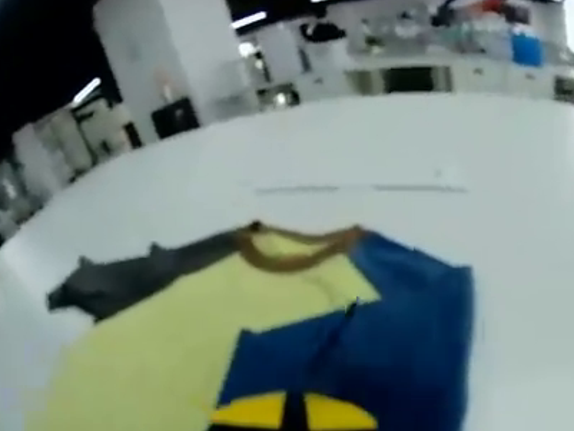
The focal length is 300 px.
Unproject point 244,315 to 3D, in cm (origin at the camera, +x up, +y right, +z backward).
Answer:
(-8.3, -3.6, -23.8)

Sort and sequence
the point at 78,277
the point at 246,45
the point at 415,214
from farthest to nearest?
the point at 246,45, the point at 78,277, the point at 415,214

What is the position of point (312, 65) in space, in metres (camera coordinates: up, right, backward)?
(1.216, 0.202, -2.197)

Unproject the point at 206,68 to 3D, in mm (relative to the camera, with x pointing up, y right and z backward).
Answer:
(1463, -769, -2620)

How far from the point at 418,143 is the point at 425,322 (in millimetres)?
368

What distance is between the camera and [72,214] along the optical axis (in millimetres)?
793

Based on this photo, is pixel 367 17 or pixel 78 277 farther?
pixel 367 17

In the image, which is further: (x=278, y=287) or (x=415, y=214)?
(x=415, y=214)

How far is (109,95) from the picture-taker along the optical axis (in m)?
2.783

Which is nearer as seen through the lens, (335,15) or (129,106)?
(129,106)

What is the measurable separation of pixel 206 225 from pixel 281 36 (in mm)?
2220

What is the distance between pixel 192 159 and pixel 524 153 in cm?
74.2

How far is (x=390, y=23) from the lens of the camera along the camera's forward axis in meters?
4.775

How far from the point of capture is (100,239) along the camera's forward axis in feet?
1.645

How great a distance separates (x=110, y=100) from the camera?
281.5 cm

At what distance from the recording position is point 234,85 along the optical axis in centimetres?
251.4

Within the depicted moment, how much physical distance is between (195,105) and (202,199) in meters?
2.410

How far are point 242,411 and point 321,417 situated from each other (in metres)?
0.027

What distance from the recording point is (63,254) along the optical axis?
0.518 meters

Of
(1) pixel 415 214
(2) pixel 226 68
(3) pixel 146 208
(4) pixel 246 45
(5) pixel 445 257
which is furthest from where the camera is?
(4) pixel 246 45

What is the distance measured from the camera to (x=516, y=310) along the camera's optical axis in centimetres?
16.6

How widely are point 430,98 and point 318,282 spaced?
2.450 feet

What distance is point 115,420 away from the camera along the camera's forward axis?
0.169m
